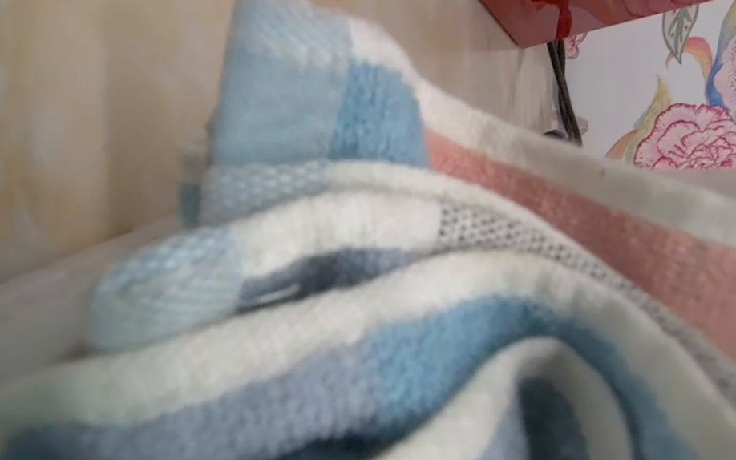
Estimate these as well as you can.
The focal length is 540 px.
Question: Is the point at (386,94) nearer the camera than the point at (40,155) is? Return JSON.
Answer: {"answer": true}

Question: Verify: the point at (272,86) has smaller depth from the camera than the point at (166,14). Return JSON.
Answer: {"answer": true}

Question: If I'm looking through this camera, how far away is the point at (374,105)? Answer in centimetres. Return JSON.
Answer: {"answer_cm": 6.6}

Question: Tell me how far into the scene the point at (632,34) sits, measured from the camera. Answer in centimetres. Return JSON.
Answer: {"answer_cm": 63.1}

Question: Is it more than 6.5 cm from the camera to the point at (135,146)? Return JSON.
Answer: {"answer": true}

